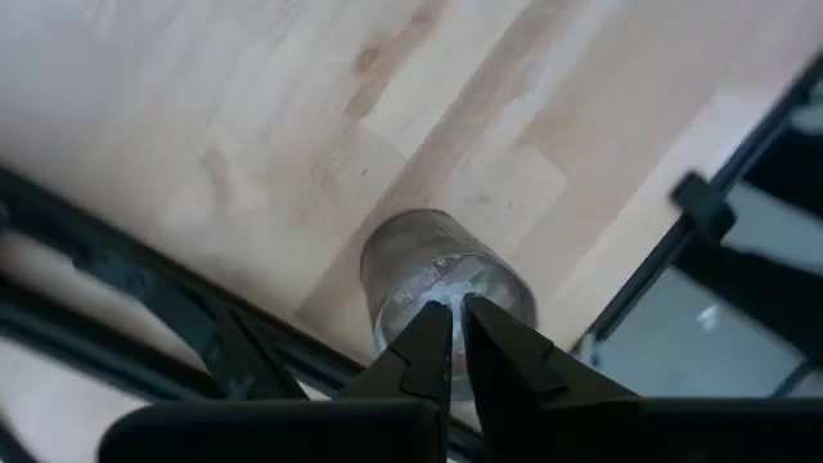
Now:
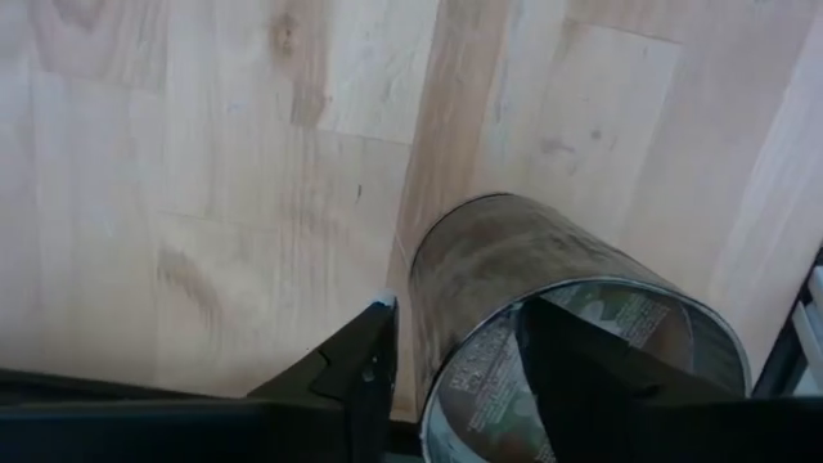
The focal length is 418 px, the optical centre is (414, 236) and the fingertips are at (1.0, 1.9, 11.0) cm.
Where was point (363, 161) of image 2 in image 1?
[376, 155]
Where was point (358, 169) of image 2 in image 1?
[370, 158]
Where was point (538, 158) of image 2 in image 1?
[474, 203]
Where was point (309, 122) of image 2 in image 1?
[355, 116]
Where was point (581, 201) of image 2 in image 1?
[489, 238]
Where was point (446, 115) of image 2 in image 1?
[436, 153]
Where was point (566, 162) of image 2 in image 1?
[488, 213]
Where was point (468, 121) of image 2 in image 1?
[447, 163]
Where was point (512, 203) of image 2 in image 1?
[448, 220]
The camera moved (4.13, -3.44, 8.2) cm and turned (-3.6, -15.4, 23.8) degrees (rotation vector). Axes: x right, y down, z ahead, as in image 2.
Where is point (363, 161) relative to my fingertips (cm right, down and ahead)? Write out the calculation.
Same point in image 1: (376, 155)
Lens distortion: small
With the camera's turn undone = (376, 155) rotated by (3.6, 15.4, -23.8) degrees = (451, 127)
Parallax in x = 451 - 363 = 88 px
Pixels from centre = 451 - 414 = 37 px
Depth = (focal length × move right - pixels from centre × move ahead) / parallax = (418 × 4.13 - 37 × 8.2) / 88 = (1726.34 - 303.4) / 88 = 1422.94 / 88 = 16.2 cm
Right of the camera = (x - centre x) × depth / focal length = (363 - 414) × 16.2 / 418 = -2.0 cm
Down from the camera = (y - centre y) × depth / focal length = (161 - 236) × 16.2 / 418 = -2.9 cm
From the fingertips = (right, down, depth) - fingertips = (-2.0, -2.9, 16.2) - (1.0, 1.9, 11.0) = (-3.0, -4.8, 5.2) cm
Between the fingers? no
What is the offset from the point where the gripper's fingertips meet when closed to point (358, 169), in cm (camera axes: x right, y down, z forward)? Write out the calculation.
Same point in image 1: (370, 158)
Lens distortion: small
With the camera's turn undone = (370, 158) rotated by (3.6, 15.4, -23.8) degrees = (446, 133)
Parallax in x = 446 - 358 = 88 px
Pixels from centre = 446 - 414 = 32 px
Depth = (focal length × move right - pixels from centre × move ahead) / parallax = (418 × 4.13 - 32 × 8.2) / 88 = (1726.34 - 262.4) / 88 = 1463.94 / 88 = 16.6 cm
Right of the camera = (x - centre x) × depth / focal length = (358 - 414) × 16.6 / 418 = -2.2 cm
Down from the camera = (y - centre y) × depth / focal length = (169 - 236) × 16.6 / 418 = -2.7 cm
From the fingertips = (right, down, depth) - fingertips = (-2.2, -2.7, 16.6) - (1.0, 1.9, 11.0) = (-3.2, -4.6, 5.6) cm
Between the fingers? no
